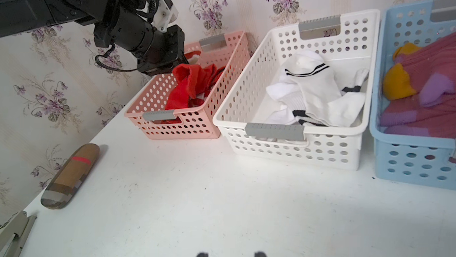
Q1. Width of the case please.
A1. Around 5.7 centimeters across.

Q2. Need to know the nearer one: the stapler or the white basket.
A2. The closer one is the white basket.

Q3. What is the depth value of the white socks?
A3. Looks like 34.3 centimeters.

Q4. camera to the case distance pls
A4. About 50.1 centimeters from the camera.

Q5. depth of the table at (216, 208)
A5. 34.3 centimeters.

